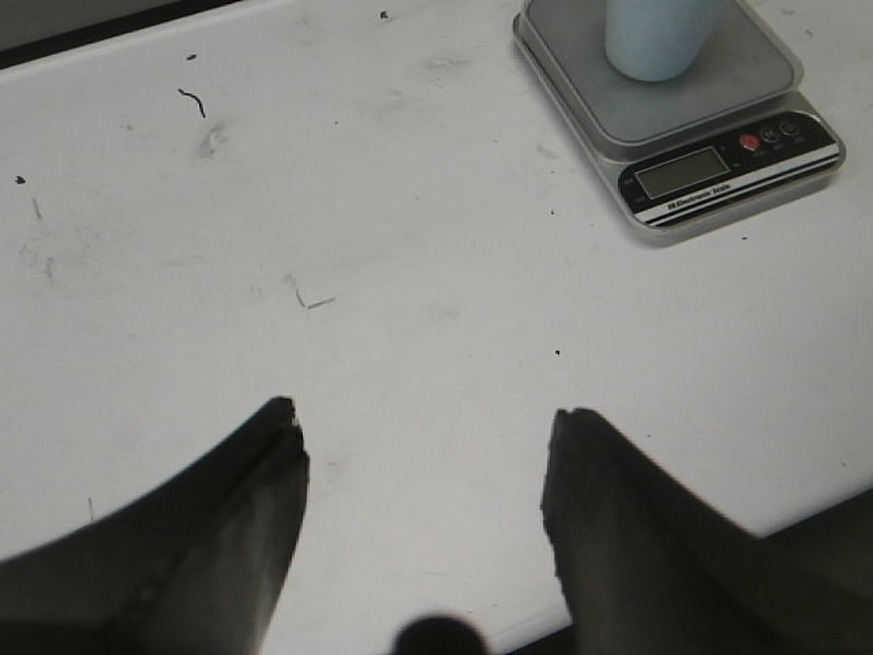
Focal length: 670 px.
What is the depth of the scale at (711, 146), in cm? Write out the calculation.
True span ≈ 14.8 cm
Opposite edges: (585, 149), (771, 33)
Span in the image = √((771 - 585)² + (149 - 33)²) = 219 px
Distance from the camera = focal length · true span / span in the image = 670 · 14.8 / 219 = 45.3 cm
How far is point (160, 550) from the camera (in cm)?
7.1
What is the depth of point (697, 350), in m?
0.38
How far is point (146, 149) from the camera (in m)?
0.46
